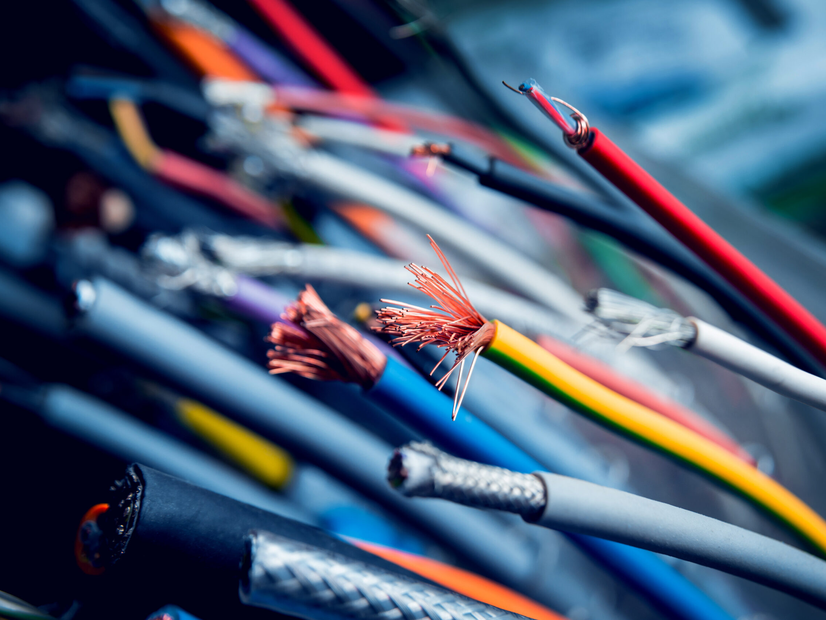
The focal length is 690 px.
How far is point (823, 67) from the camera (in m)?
0.196
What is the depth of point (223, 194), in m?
0.156
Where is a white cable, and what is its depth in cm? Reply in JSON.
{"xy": [400, 208], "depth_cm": 13.6}
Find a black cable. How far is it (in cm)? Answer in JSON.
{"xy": [630, 237], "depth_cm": 10.4}
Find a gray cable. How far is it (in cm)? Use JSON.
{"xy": [323, 441], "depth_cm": 11.0}
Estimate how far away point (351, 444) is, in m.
0.112
